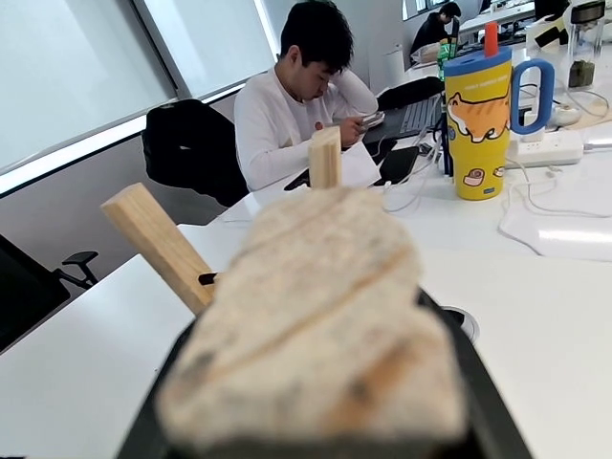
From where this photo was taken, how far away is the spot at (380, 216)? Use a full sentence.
The spot at (380, 216) has a depth from the camera of 8.9 cm.
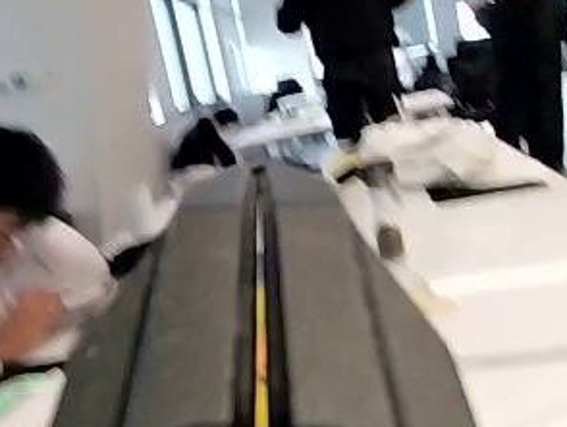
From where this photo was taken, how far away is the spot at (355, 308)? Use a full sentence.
The spot at (355, 308) has a depth from the camera of 6.7 cm.
